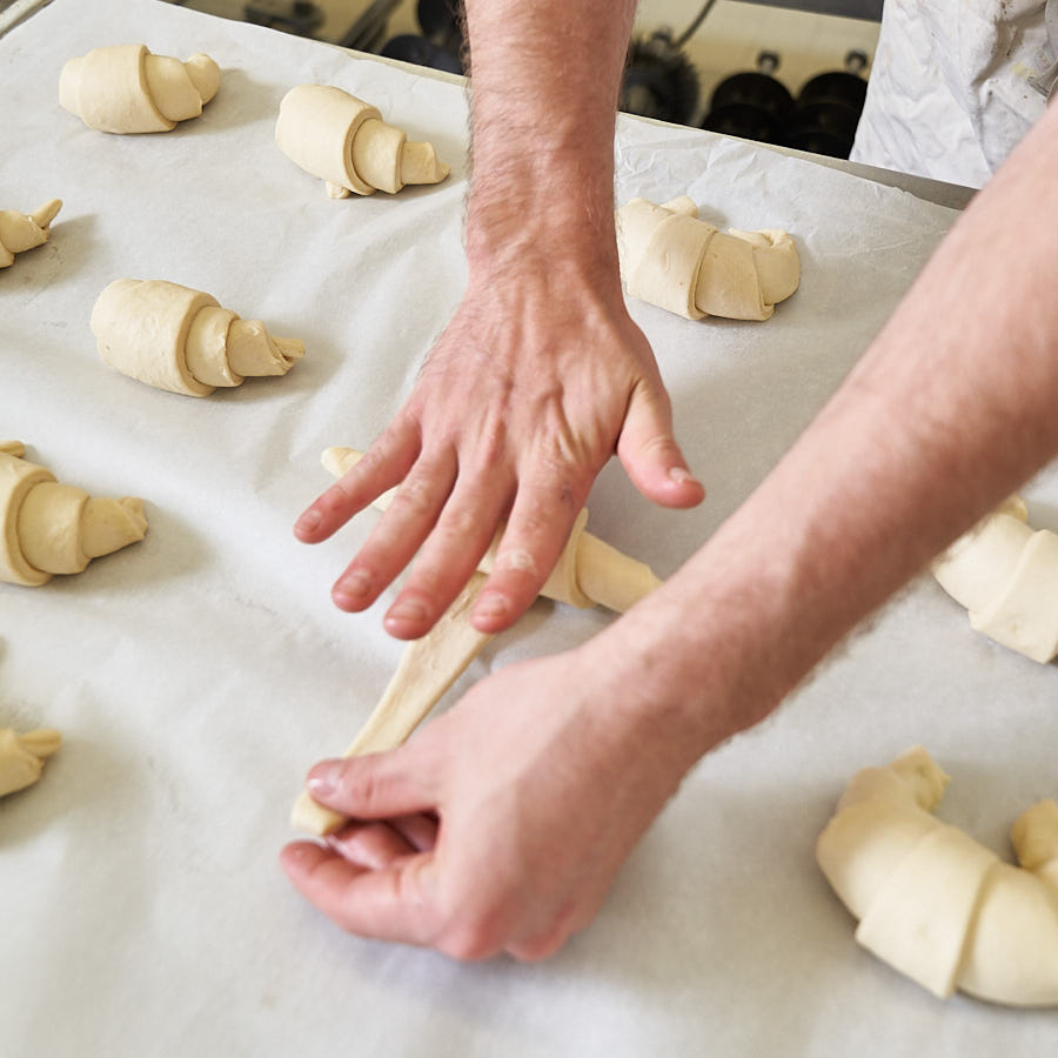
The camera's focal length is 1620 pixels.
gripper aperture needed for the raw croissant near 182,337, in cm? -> I'd put it at 5.6 cm.
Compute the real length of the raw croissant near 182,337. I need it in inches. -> It comes to about 4.3 in.
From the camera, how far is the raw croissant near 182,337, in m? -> Roughly 0.857 m.
